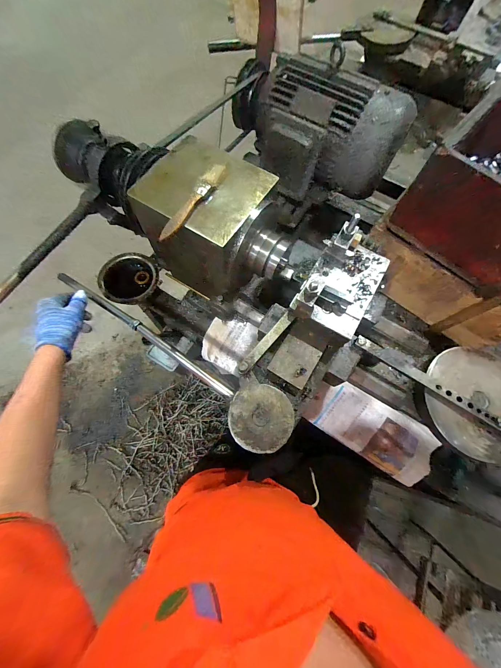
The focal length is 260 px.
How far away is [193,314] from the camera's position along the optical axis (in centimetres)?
65.2

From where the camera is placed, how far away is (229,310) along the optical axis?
50.7cm

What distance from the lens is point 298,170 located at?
1.743 feet

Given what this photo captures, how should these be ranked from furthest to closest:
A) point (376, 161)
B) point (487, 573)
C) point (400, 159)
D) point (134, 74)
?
point (134, 74), point (487, 573), point (400, 159), point (376, 161)

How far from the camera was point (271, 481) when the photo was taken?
0.47m

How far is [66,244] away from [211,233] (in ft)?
2.85

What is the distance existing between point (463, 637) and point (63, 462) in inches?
52.68

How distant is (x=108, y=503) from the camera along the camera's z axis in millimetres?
1107

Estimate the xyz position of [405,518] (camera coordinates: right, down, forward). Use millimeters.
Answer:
(675, 807, 1127)

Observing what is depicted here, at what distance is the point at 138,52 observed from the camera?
5.103 ft

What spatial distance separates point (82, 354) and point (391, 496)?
160.7 cm

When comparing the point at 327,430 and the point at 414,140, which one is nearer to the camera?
the point at 327,430

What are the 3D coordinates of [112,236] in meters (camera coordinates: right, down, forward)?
(-0.602, -0.427, 1.130)

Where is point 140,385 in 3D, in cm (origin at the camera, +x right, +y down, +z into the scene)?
(-54.2, 25.6, 127.7)

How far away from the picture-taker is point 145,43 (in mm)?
1541

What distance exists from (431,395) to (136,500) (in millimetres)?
1210

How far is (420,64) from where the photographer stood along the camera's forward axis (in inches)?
32.72

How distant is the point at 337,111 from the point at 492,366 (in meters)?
0.56

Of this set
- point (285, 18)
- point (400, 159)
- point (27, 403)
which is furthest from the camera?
point (400, 159)

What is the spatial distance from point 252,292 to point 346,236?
20.9 cm

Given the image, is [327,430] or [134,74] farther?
[134,74]

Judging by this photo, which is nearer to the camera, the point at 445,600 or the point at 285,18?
the point at 445,600

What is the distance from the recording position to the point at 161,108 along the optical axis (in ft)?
5.83
